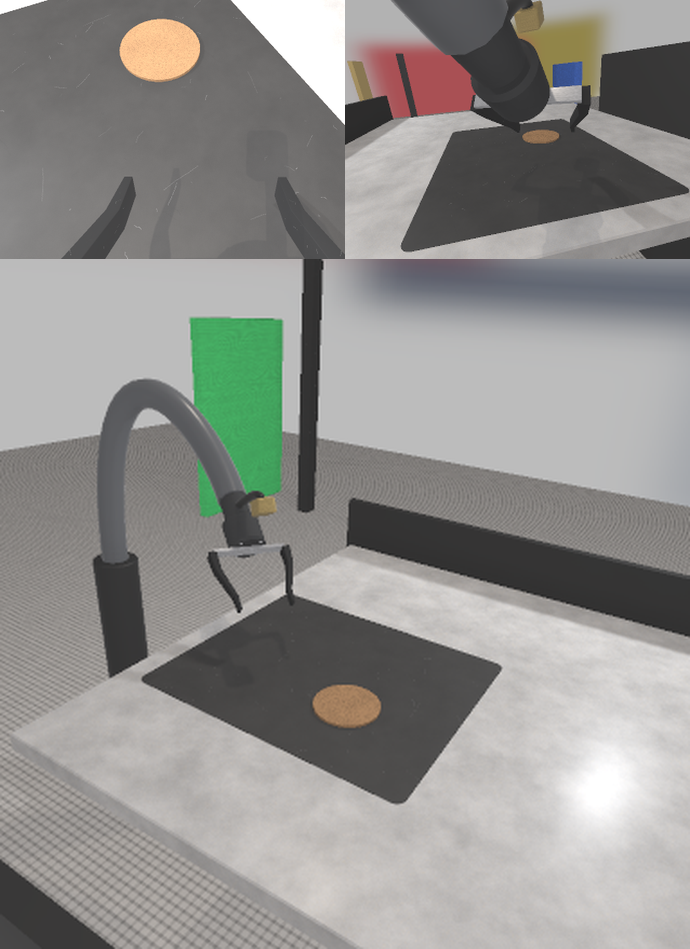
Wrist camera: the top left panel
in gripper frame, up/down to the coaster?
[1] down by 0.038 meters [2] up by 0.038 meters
[2]

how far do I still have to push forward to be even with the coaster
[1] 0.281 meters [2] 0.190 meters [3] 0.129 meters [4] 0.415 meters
[2]

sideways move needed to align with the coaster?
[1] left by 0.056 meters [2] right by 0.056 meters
[1]

